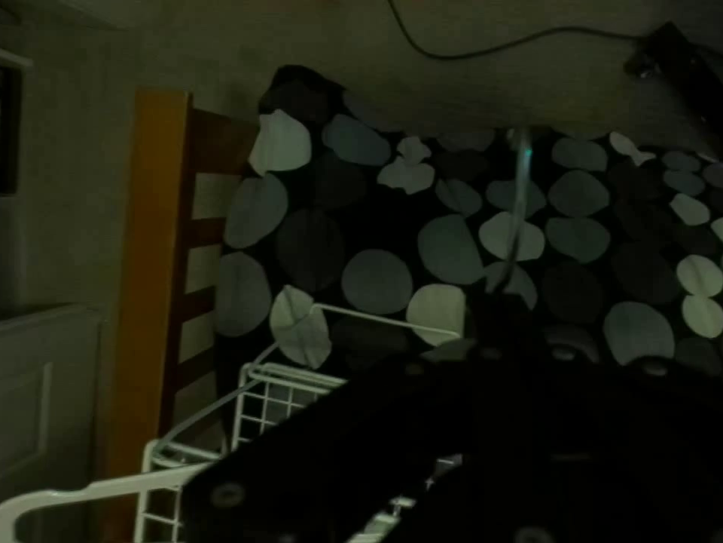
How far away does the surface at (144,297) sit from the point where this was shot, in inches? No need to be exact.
Around 26 in

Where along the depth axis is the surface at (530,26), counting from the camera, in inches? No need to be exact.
Around 52 in

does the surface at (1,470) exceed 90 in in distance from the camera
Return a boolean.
False

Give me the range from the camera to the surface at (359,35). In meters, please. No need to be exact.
Around 1.43 m

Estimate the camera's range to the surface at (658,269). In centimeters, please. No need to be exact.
Around 66 cm

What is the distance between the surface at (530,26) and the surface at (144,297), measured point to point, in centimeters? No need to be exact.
Around 111 cm

